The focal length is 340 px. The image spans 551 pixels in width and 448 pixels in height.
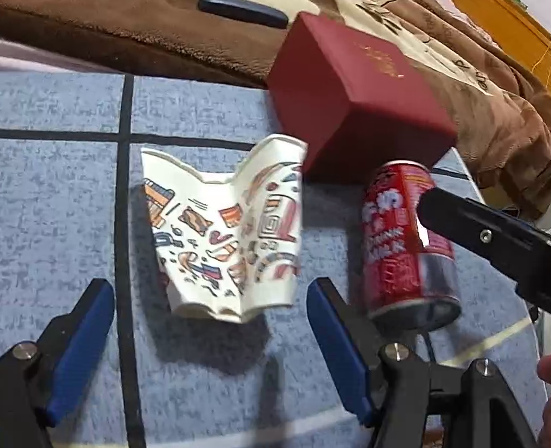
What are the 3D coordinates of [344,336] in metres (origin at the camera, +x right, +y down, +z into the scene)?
(0.020, 0.031, 0.090)

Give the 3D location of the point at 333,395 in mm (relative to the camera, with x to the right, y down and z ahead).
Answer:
(30, 78, 139)

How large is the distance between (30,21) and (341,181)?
32.8 centimetres

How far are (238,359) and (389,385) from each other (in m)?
0.07

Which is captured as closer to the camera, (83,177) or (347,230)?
(83,177)

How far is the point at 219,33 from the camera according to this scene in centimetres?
36.3

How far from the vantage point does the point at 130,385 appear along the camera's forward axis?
10.8 cm

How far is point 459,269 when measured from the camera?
0.22 m

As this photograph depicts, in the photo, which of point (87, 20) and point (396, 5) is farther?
point (396, 5)

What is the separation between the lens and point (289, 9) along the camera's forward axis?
20.06 inches

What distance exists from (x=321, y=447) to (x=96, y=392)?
9.6 centimetres

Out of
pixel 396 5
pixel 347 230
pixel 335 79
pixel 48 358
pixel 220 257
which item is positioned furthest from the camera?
pixel 396 5

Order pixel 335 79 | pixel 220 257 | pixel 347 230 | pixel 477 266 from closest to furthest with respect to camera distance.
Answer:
pixel 220 257, pixel 335 79, pixel 347 230, pixel 477 266

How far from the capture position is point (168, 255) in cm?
11.5

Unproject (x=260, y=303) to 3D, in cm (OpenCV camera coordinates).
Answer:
(-0.5, 2.7, 11.2)

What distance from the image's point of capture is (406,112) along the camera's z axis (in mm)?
172

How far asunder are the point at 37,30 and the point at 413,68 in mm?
343

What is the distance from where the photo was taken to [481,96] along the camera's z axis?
2.066 feet

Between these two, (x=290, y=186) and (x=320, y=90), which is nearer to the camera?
(x=290, y=186)

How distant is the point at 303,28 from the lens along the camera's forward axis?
0.19 metres

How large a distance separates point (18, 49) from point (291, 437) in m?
0.37

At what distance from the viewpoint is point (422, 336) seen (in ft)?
0.58

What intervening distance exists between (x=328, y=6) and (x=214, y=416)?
732 mm
